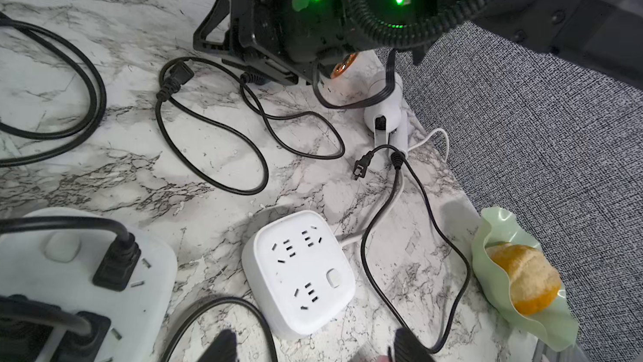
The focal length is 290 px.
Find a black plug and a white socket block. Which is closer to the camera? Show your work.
Black plug: at (116, 268), depth ≈ 16.9 cm
White socket block: at (297, 268), depth ≈ 25.8 cm
Compare the depths: 16.9 < 25.8
Closer: black plug
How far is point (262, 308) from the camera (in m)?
0.245
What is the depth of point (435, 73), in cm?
70.0
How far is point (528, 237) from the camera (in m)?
0.544
